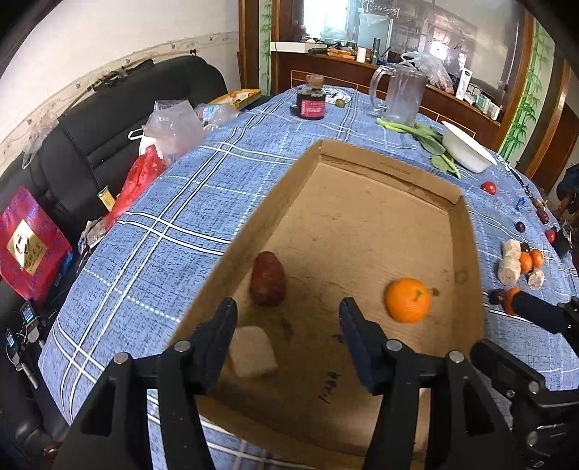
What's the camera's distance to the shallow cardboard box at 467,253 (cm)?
17.8
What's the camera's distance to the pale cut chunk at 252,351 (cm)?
12.3
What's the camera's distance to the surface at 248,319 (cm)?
15.9
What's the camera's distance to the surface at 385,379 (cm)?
6.0
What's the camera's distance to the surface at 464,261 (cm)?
17.8
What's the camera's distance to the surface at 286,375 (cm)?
13.4
